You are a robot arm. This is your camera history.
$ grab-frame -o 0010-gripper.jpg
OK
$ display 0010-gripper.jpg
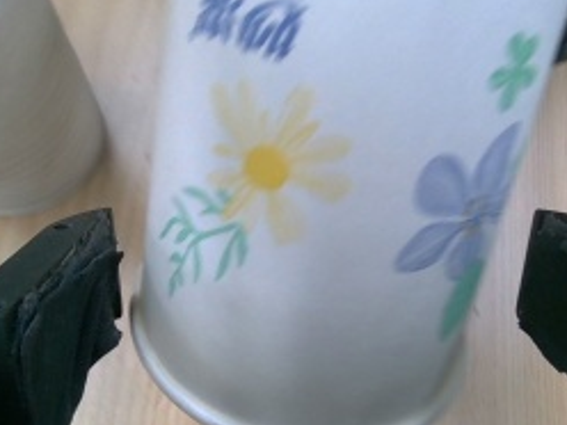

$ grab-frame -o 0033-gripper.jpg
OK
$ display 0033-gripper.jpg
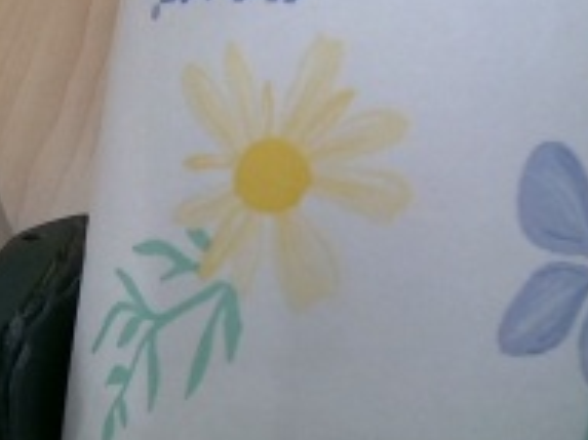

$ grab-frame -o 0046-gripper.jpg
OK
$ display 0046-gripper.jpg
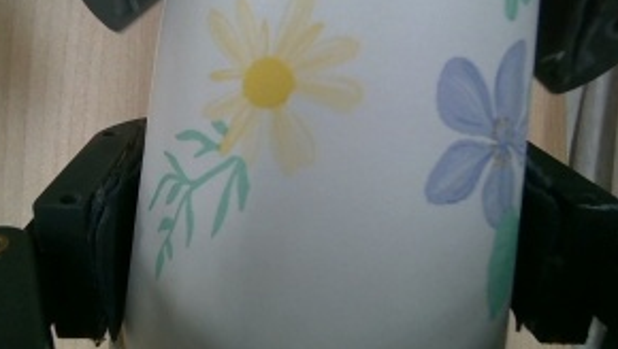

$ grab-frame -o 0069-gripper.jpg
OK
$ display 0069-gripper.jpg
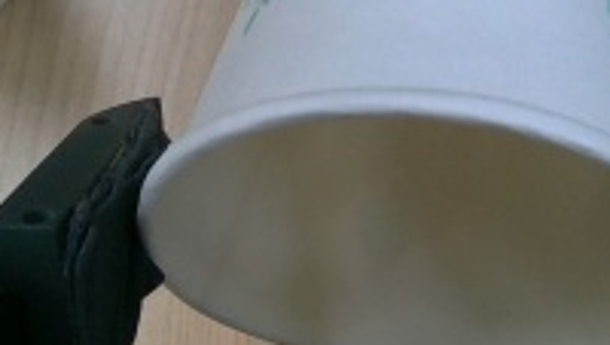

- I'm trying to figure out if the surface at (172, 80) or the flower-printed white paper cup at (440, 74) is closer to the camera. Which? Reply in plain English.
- The flower-printed white paper cup at (440, 74) is nearer the lens.
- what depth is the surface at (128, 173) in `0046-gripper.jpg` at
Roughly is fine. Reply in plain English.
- I'd say 68 millimeters.
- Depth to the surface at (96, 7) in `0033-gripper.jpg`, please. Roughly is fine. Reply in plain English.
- About 306 millimeters.
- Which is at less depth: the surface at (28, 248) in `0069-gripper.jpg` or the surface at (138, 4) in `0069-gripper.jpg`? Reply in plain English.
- The surface at (28, 248) in `0069-gripper.jpg` sits closer.
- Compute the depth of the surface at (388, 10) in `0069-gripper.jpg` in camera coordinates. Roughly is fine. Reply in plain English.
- 62 millimeters from the camera.
